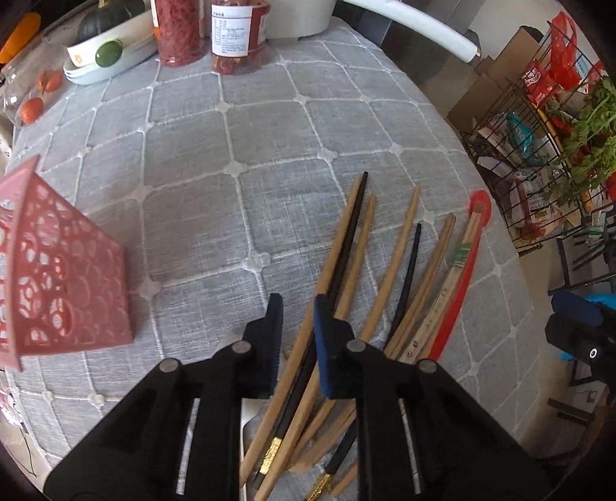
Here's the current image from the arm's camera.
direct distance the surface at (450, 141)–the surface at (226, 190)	25.0 cm
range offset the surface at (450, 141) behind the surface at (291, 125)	3.5 cm
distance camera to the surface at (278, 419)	10.8 cm
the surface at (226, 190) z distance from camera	15.5 cm
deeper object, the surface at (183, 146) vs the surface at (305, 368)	The surface at (183, 146)
